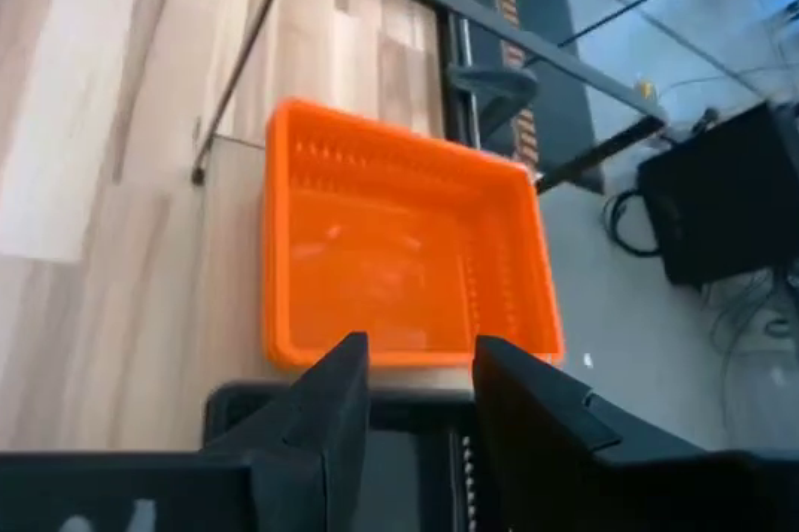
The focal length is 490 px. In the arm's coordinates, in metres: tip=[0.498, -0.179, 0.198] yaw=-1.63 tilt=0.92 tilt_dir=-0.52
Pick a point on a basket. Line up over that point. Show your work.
Basket: at (406, 255)
Spot straight below the gripper: (219, 430)
Error right in the picture ~ 0.084 m
Error up in the picture ~ 0.102 m
Picture right, in the arm's axes = (cos(yaw), sin(yaw)) = (cos(-1.63), sin(-1.63)) = (-0.059, -0.998)
Picture up, in the arm's axes = (-sin(yaw), cos(yaw)) = (0.998, -0.059)
Move = error right * picture right + error up * picture up = 0.084 * (-0.059, -0.998) + 0.102 * (0.998, -0.059) = (0.097, -0.090) m
New position = tip + move = (0.498, -0.179) + (0.097, -0.090) = (0.595, -0.269) m
Length of the move = sqrt(0.097**2 + (-0.090)**2) = 0.132 m
Already lined up (within 0.02 m)? 0.132 >= 0.02, so no
